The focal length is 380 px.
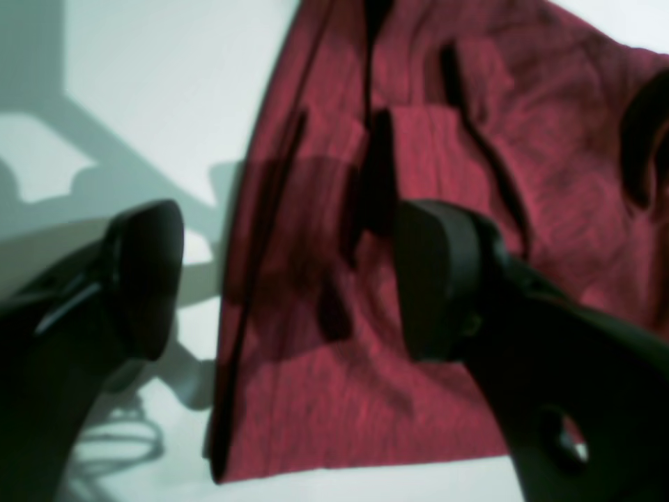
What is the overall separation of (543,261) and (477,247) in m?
0.12

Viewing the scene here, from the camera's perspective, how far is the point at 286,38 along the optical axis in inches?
5.18

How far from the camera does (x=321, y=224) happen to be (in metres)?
0.14

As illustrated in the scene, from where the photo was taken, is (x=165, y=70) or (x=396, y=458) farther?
(x=396, y=458)

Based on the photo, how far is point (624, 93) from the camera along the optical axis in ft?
0.62

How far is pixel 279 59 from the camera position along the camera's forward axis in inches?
5.17

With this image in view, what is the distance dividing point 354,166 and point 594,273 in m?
0.14

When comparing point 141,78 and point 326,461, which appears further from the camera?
point 326,461

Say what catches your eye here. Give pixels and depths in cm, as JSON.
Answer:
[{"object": "shirt", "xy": [472, 139], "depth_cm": 16.5}]

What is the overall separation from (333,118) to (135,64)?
0.07 metres

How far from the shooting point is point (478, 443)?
0.19 m

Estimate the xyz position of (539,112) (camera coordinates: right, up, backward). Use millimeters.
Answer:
(88, 60, -174)

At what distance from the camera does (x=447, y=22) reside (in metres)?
0.15

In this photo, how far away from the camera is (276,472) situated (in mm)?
150

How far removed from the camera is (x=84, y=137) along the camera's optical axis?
0.11m

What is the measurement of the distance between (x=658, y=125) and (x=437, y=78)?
0.389 feet

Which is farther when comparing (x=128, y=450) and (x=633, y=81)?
(x=633, y=81)

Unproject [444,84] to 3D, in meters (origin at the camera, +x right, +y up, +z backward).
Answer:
(0.044, 0.068, -0.158)
